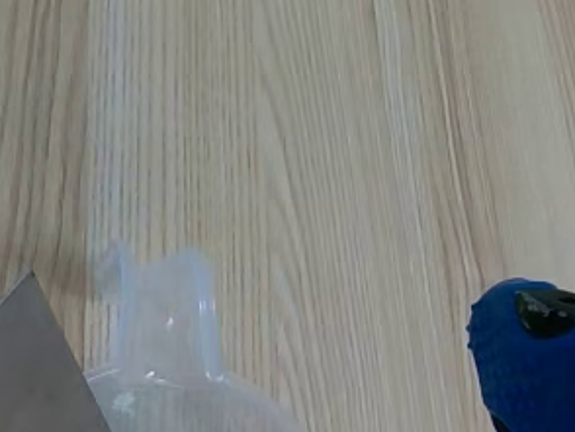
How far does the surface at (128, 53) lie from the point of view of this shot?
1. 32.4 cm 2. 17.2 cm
1
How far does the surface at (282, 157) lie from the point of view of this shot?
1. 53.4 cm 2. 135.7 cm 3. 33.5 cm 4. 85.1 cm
3
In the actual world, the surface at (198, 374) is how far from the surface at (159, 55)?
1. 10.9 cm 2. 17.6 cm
2
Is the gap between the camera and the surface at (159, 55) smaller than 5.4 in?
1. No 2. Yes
1
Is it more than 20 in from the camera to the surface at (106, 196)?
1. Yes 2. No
2
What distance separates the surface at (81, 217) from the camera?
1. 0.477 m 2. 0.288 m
2
